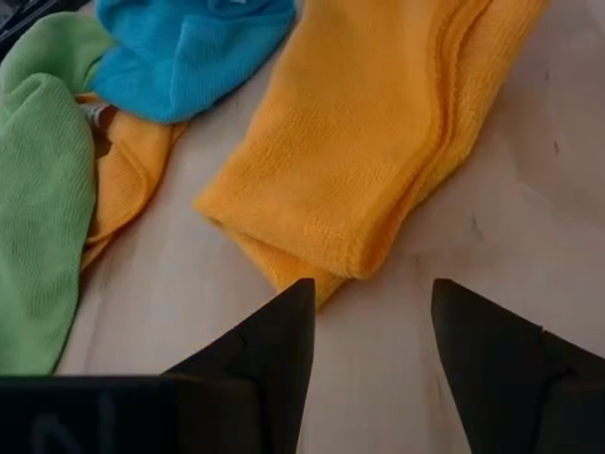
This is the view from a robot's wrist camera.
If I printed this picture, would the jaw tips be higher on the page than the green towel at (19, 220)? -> no
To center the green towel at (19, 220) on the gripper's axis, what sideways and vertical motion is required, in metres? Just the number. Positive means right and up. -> (-0.206, -0.022)
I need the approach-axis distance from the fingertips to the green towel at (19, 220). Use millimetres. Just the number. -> 134
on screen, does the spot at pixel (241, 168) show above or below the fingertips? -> above
